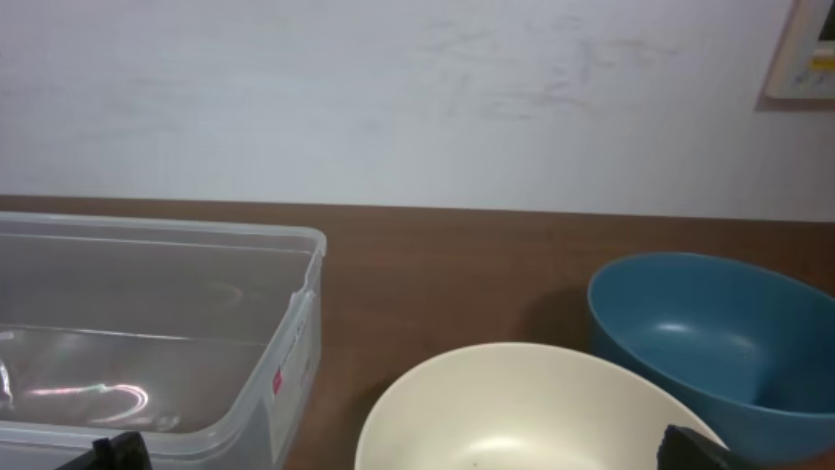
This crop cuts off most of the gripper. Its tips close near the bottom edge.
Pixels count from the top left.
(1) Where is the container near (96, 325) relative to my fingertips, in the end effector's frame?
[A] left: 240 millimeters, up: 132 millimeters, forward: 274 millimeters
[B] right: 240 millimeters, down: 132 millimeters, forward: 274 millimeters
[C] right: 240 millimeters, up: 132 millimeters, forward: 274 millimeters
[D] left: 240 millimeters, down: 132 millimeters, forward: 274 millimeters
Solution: [D] left: 240 millimeters, down: 132 millimeters, forward: 274 millimeters
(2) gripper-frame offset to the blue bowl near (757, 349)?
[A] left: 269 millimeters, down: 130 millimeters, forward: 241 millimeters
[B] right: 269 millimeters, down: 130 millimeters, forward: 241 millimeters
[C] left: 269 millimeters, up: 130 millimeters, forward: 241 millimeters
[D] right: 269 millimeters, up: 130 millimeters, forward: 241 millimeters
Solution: [B] right: 269 millimeters, down: 130 millimeters, forward: 241 millimeters
